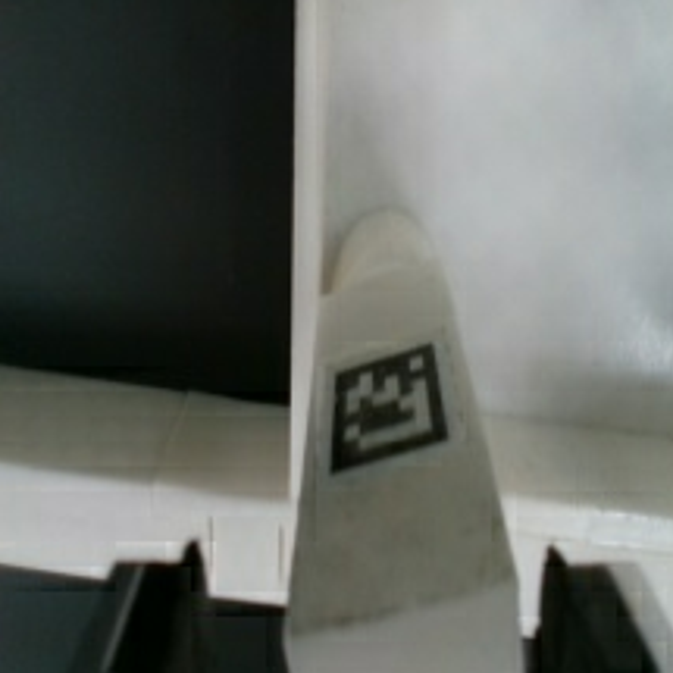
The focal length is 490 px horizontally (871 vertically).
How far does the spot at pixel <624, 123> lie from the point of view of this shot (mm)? It's 139 mm away.
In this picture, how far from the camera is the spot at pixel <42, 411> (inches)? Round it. Maybe 6 in.
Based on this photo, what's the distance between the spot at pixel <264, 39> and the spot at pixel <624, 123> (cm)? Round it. roughly 10 cm
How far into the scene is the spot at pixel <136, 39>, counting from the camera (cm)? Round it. I'd say 14 cm.
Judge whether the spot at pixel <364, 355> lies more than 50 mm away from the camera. yes
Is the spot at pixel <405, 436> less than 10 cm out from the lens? yes
